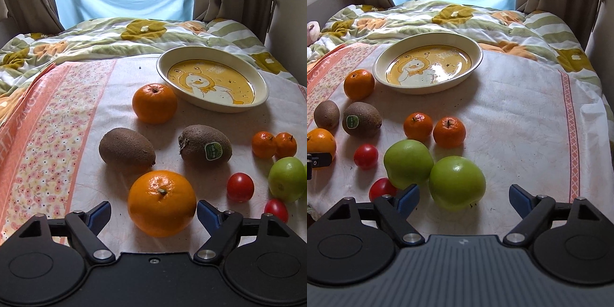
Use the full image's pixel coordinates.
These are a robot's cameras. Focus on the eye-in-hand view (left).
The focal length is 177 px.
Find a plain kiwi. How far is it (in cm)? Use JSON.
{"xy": [127, 150], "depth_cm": 17.8}
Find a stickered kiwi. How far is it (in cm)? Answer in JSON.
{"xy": [205, 146], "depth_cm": 17.2}
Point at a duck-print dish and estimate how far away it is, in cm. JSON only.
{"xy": [214, 78], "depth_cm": 28.8}
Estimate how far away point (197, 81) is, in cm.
28.0
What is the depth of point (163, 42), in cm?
70.4
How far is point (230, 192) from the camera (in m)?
0.172
